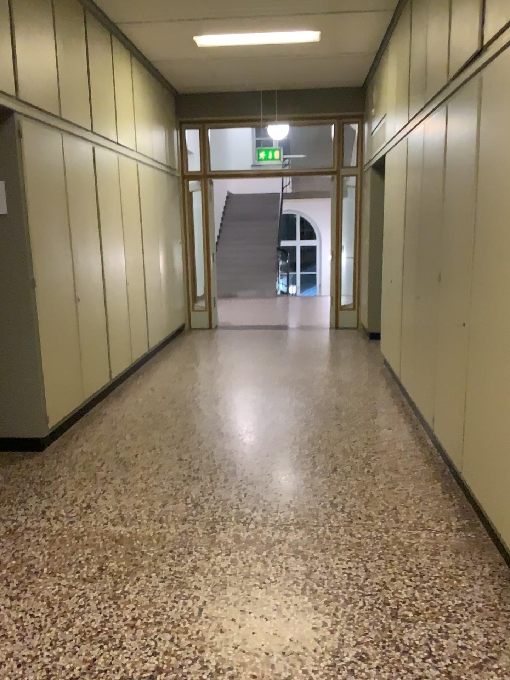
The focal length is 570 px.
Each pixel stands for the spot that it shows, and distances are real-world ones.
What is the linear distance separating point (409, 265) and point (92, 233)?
258 cm

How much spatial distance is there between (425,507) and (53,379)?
8.55 feet

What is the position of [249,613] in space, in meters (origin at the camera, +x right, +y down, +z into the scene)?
(-0.02, 1.09, 2.19)

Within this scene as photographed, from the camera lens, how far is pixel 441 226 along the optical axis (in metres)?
3.35

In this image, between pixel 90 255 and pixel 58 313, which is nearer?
pixel 58 313

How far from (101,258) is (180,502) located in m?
2.56

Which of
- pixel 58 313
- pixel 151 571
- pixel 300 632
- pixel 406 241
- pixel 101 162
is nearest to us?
pixel 300 632

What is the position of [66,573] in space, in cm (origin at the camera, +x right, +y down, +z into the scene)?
(-81, 105, 246)

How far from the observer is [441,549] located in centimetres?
258

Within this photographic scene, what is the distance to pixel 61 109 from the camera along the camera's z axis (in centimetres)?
413

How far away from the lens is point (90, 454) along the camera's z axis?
376 centimetres

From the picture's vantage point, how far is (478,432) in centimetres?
270

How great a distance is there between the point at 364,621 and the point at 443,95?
2.74 m

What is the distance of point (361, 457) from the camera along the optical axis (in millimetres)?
3641

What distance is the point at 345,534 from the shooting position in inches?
108

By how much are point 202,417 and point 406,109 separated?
2.88m

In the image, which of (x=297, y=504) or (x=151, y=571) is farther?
(x=297, y=504)

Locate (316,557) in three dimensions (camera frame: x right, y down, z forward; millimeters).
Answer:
(280, 1014, 2549)

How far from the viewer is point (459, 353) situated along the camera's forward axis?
296 centimetres

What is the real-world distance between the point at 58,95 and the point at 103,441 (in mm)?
2497

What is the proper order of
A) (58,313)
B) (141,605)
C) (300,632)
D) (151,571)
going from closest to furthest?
(300,632)
(141,605)
(151,571)
(58,313)

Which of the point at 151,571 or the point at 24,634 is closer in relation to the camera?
the point at 24,634

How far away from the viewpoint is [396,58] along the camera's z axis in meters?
4.86
